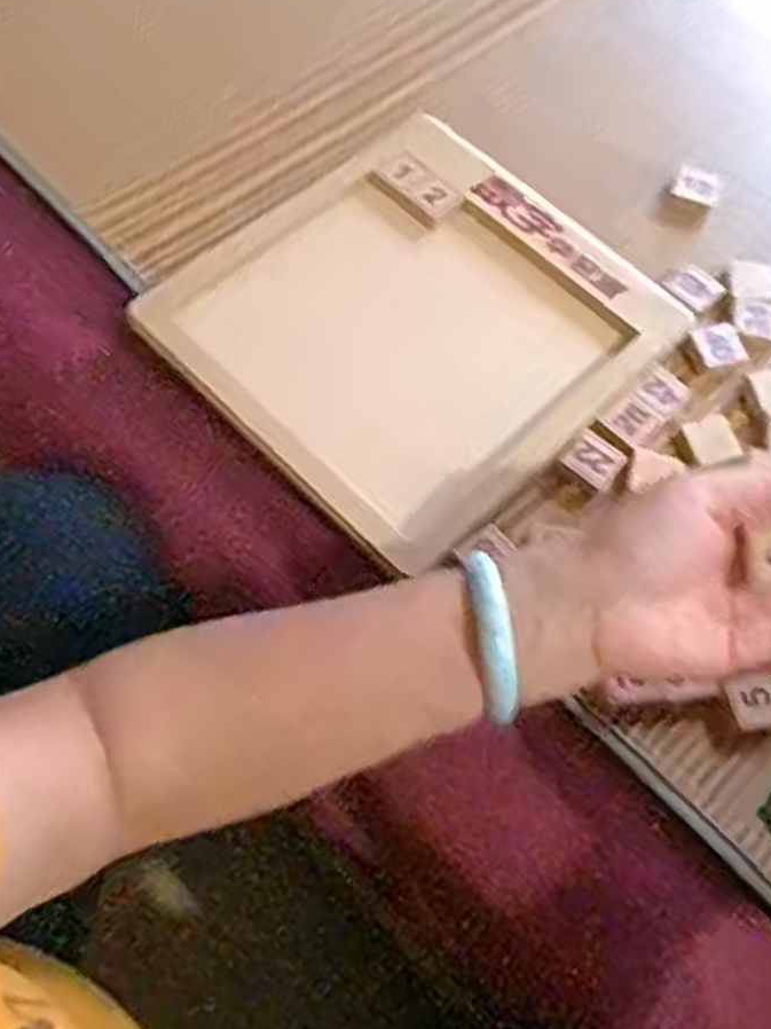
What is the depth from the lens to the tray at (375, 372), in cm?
53.6
